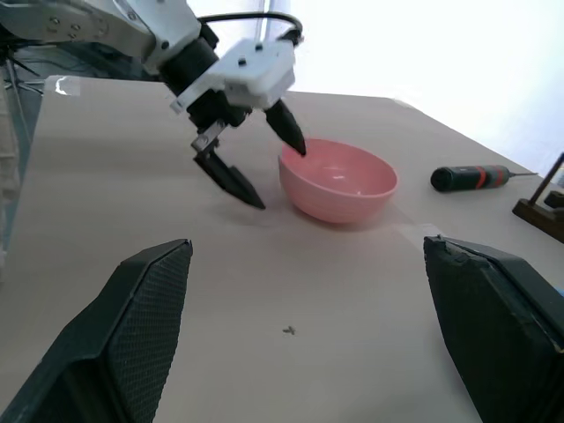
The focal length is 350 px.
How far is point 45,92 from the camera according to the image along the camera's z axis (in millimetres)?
497

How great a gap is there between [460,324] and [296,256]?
0.24 meters

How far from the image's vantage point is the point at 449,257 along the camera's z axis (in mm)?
86

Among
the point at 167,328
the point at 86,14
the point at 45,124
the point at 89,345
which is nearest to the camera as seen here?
the point at 89,345

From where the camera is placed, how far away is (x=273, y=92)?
24.8 cm

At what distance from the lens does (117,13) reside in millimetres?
246

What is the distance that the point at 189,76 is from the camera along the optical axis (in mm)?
282

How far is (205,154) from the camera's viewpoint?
1.011 ft

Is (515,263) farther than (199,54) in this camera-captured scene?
No

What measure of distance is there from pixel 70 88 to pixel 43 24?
34.0 centimetres

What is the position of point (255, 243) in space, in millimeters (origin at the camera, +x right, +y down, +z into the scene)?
(-20, 30, 314)

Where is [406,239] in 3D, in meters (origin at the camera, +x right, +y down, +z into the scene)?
(0.139, 0.031, 0.373)

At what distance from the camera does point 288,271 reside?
0.964 feet

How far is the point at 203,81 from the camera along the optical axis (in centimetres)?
26.4

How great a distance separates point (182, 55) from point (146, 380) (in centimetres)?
26.6

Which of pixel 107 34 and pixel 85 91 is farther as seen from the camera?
pixel 85 91

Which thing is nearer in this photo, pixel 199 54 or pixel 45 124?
pixel 199 54

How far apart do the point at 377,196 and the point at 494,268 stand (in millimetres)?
269

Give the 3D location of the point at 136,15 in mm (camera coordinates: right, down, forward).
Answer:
(-104, -144, 254)

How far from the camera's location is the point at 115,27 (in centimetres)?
25.0

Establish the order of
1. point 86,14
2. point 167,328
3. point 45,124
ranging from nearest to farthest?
point 167,328, point 86,14, point 45,124

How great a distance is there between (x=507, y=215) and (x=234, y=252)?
392mm
